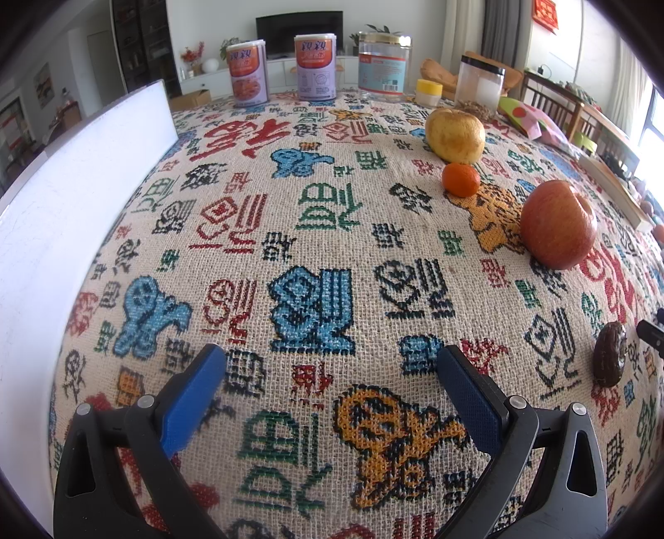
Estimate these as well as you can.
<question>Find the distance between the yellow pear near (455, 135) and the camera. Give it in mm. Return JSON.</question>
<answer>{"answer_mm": 190}</answer>
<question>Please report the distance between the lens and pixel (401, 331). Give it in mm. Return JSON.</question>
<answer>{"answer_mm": 120}</answer>
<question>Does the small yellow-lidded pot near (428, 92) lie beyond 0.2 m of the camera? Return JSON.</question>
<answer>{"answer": true}</answer>
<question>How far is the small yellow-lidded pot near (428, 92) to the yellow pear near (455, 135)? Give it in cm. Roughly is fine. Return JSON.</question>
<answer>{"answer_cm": 23}</answer>
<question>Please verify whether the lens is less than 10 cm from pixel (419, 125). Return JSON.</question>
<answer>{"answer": false}</answer>
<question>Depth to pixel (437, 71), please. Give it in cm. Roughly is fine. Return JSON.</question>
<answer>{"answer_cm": 137}</answer>
